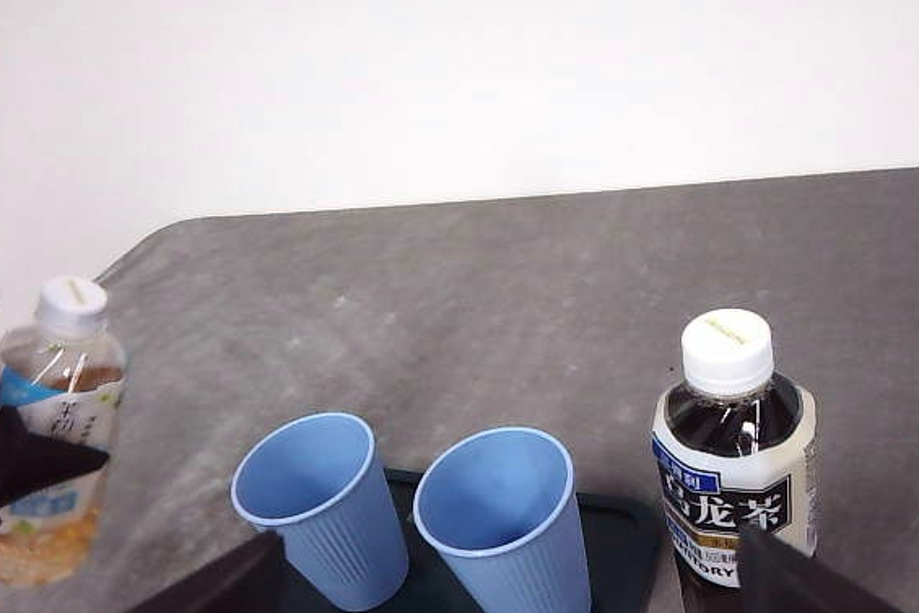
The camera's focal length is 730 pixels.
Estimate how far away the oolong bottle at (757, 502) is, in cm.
27.1
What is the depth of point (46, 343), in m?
0.36
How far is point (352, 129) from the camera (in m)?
0.84
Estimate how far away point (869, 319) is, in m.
0.54
